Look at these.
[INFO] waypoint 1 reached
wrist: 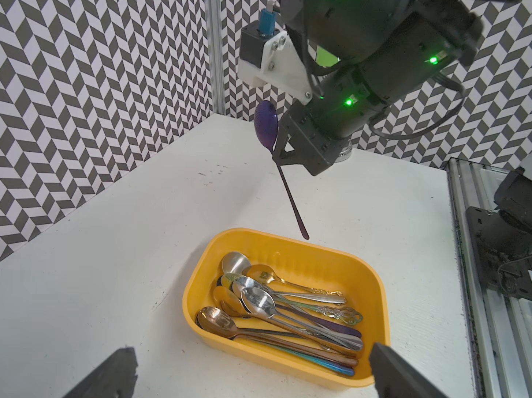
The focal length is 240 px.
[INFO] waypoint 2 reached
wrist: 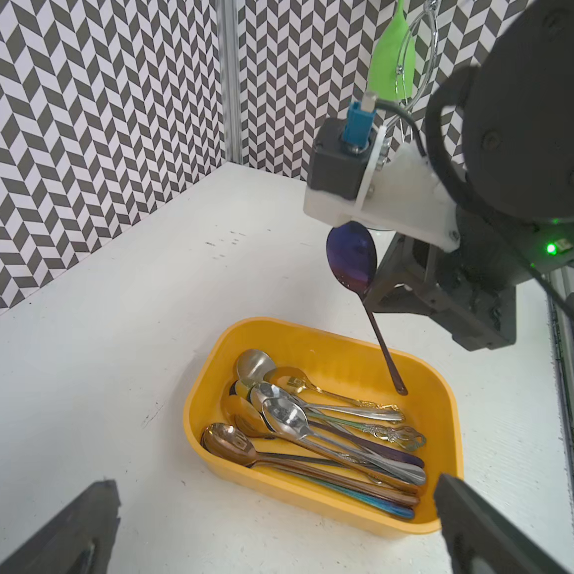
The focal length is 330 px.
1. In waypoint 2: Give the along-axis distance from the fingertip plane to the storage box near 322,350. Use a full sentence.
Measured along the approach axis, the fingertips are short of the storage box near 322,350 by 9.8 in.
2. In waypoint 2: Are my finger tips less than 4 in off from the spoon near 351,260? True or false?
False.
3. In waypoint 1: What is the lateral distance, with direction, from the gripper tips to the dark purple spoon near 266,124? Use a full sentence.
The lateral offset of the dark purple spoon near 266,124 from the gripper fingertips is 1.6 in to the right.
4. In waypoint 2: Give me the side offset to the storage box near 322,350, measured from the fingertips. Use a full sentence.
For the fingers to line up with the storage box near 322,350, the hand should shift 3.1 in to the right.
